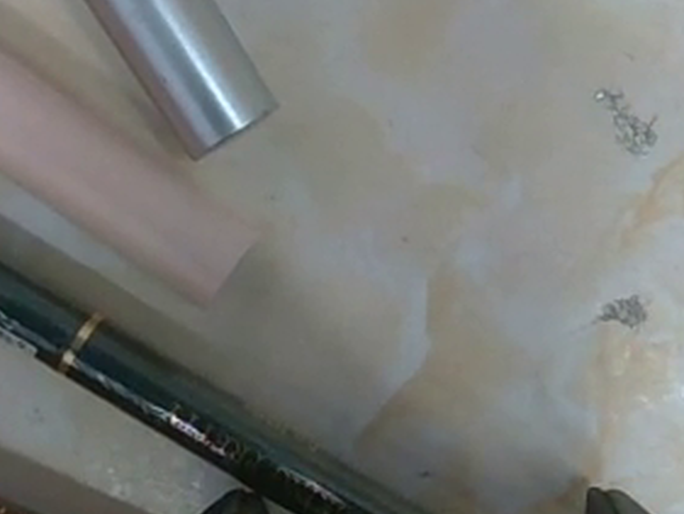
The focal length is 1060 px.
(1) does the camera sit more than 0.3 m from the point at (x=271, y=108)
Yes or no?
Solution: no
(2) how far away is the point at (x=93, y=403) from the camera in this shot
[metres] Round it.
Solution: Approximately 0.15 m.
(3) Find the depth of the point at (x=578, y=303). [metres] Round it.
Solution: About 0.14 m from the camera.
